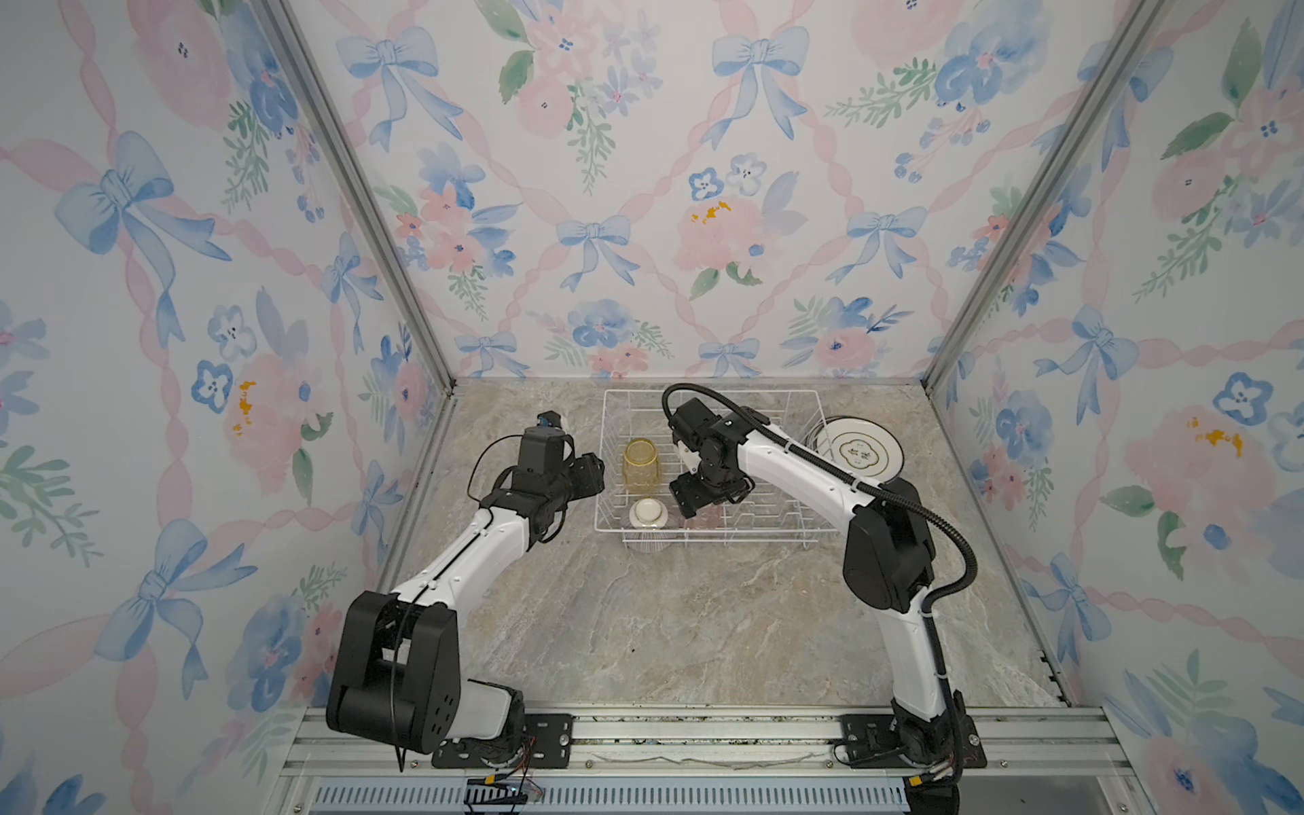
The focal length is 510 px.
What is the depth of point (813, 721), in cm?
78.5
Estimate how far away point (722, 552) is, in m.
0.95
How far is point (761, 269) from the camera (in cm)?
103.5
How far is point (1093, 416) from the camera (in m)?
0.80
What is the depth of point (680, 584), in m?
0.91
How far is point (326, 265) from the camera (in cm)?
83.0
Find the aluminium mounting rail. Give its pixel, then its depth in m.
(1069, 744), 0.769 m
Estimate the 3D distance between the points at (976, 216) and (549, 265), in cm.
82.7
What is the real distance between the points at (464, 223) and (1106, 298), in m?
1.09
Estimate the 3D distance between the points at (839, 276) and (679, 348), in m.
0.38
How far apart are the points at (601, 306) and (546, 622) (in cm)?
64.8
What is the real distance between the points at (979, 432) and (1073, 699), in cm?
50.8
